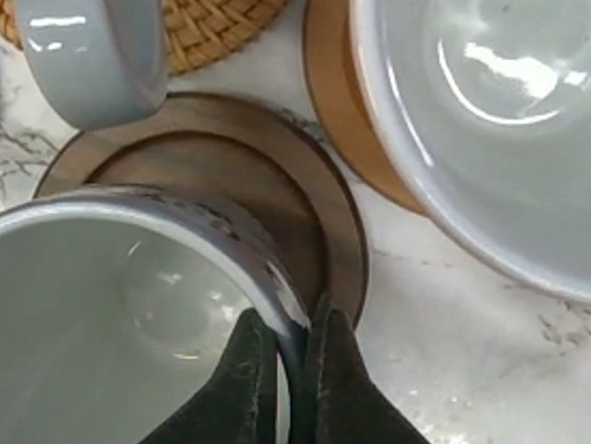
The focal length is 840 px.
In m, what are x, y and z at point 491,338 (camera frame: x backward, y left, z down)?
(-0.224, -0.053, 0.031)

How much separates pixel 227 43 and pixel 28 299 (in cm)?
8.3

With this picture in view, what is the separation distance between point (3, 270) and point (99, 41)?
0.152ft

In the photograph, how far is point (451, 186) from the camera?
0.11 metres

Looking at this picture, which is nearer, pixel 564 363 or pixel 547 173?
pixel 547 173

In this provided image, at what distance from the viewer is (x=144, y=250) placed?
0.20 meters

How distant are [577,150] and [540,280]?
8.7 cm

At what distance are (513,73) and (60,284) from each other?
11.3 cm

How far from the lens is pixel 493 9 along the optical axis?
0.20m

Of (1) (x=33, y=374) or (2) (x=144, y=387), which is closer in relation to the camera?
(1) (x=33, y=374)

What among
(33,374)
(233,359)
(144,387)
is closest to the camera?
(233,359)

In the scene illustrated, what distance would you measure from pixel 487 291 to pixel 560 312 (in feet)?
0.07

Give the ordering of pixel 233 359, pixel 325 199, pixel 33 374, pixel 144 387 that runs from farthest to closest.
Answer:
pixel 325 199
pixel 144 387
pixel 33 374
pixel 233 359

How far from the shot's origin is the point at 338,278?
21.7 centimetres

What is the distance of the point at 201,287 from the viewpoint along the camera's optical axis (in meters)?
0.20

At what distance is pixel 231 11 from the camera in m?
0.21

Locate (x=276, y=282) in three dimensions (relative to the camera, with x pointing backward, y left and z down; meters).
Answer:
(-0.136, 0.003, 0.010)

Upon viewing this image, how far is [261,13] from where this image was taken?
20.7 centimetres

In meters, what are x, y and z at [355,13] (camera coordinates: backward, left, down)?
(-0.106, -0.008, -0.026)

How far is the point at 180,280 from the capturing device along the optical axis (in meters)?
0.20

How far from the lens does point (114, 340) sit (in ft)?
0.63

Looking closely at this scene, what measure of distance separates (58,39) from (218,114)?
89mm
